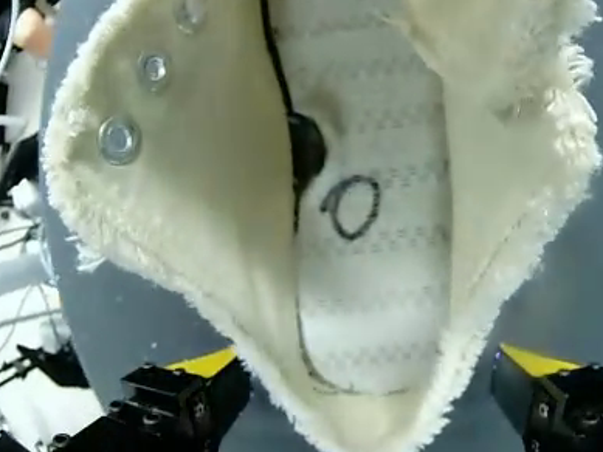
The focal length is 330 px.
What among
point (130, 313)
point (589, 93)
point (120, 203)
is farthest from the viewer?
point (130, 313)

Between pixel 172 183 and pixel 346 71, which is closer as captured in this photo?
pixel 172 183

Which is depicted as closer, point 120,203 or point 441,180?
point 120,203

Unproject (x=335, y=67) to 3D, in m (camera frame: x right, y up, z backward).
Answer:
(0.012, 0.068, -0.129)

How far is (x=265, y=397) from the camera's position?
0.514 feet

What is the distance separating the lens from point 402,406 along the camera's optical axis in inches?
4.69

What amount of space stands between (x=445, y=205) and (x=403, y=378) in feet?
0.254

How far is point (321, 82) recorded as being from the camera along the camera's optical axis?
131 millimetres

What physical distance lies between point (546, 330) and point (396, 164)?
0.363 ft

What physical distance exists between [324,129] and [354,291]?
0.068m

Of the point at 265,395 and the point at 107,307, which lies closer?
the point at 265,395

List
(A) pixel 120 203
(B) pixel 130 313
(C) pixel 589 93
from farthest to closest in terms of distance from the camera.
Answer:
(B) pixel 130 313, (C) pixel 589 93, (A) pixel 120 203

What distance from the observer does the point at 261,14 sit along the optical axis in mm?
131

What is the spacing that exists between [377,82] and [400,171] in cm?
3.9

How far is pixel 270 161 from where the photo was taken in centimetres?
11.8

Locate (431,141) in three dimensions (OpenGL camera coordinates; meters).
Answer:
(0.051, 0.035, -0.122)

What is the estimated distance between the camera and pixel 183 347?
0.542 ft

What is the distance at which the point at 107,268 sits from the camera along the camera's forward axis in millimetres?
173

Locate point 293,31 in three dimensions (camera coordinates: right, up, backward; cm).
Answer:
(-0.8, 8.8, -13.2)

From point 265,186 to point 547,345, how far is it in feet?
0.499

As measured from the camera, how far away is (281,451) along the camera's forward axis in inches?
6.31

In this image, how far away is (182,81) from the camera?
0.076 m

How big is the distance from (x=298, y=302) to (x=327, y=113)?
7.9 cm
